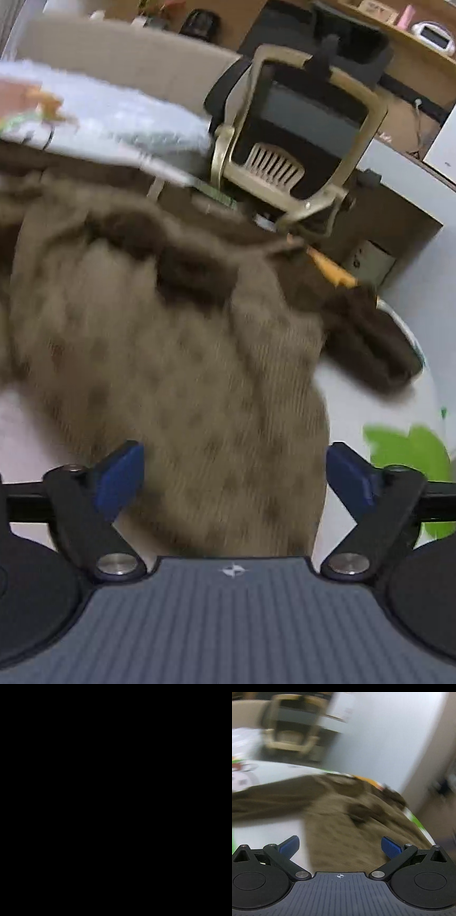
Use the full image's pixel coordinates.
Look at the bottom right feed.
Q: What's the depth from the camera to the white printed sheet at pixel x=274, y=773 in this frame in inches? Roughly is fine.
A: 15
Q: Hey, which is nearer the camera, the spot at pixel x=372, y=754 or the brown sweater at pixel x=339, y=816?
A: brown sweater at pixel x=339, y=816
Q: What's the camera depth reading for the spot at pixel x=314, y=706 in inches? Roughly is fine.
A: 33
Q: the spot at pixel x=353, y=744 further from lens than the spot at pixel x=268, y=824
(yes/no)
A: yes
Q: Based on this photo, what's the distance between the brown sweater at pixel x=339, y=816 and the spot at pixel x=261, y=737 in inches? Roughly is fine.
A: 39
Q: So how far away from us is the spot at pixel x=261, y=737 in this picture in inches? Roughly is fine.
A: 31
